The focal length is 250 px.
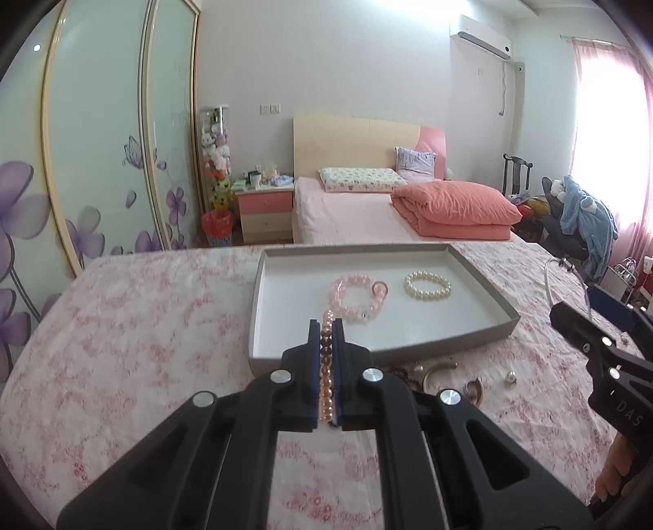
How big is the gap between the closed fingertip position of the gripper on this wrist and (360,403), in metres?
0.07

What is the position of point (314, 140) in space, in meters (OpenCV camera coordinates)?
(-0.097, -1.082, 1.968)

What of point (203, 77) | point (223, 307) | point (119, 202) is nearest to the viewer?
point (223, 307)

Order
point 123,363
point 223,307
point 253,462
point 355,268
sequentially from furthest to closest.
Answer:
point 355,268 > point 223,307 > point 123,363 > point 253,462

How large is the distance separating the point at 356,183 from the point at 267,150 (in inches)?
34.58

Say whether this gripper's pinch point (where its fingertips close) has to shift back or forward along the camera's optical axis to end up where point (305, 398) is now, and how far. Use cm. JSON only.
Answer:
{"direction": "back", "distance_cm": 6.5}

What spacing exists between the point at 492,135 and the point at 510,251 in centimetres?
271.6

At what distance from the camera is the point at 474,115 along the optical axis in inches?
79.78

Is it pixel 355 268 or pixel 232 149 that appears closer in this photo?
pixel 355 268

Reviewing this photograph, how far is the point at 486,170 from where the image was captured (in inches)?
94.25

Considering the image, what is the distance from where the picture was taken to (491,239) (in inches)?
48.47

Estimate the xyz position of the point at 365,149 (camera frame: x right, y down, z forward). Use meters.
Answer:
(0.353, -1.048, 2.061)

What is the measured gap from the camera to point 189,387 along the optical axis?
205 mm

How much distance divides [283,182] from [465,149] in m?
1.99

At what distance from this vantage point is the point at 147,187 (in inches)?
45.90

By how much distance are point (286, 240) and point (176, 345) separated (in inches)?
73.58

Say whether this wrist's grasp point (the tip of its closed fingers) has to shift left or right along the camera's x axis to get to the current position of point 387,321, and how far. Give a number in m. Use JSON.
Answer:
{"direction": "right", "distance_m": 0.076}

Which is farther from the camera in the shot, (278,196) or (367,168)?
(367,168)

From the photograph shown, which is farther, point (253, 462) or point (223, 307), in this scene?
point (223, 307)

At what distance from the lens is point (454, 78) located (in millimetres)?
1795

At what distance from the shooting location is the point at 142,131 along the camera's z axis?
99.8 centimetres

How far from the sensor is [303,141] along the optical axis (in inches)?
77.09

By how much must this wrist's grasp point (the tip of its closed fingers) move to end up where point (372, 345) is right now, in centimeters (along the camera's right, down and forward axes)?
(5.2, 5.4, 13.6)

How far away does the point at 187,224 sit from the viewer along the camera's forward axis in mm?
1803

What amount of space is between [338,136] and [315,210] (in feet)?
3.14

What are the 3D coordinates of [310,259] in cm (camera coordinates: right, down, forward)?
(-2.3, -1.0, 39.3)

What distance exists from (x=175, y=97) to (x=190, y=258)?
1.75 m
